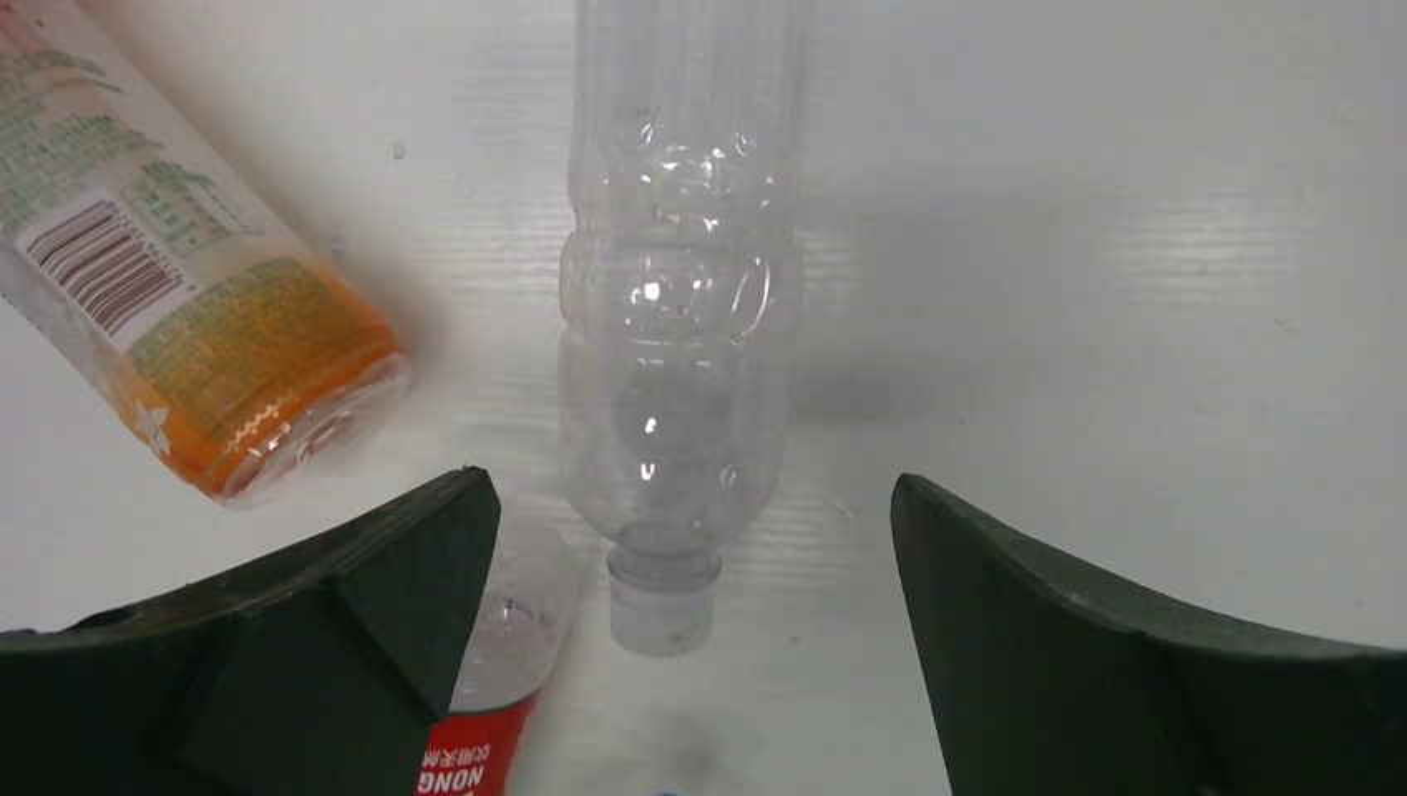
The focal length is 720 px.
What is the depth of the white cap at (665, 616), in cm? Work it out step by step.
Physical size ≈ 3.4 cm
Opposite edges: (611, 612), (711, 621)
Size in the image = √((711 − 611)² + (621 − 612)²) = 100 px
Distance from the camera = focal length × physical size ÷ size in the image = 720 × 3.4 ÷ 100 = 24.5 cm
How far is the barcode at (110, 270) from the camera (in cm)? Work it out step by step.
Physical size ≈ 2.7 cm
Opposite edges: (63, 220), (146, 308)
Size in the image = √((146 − 63)² + (308 − 220)²) = 121 px
Distance from the camera = focal length × physical size ÷ size in the image = 720 × 2.7 ÷ 121 = 16.1 cm
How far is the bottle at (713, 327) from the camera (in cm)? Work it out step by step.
Physical size ≈ 7.0 cm
Opposite edges: (568, 325), (792, 329)
Size in the image = √((792 − 568)² + (329 − 325)²) = 224 px
Distance from the camera = focal length × physical size ÷ size in the image = 720 × 7.0 ÷ 224 = 22.5 cm
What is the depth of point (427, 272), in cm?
22.6
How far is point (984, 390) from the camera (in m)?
0.227
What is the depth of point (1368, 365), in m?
0.221
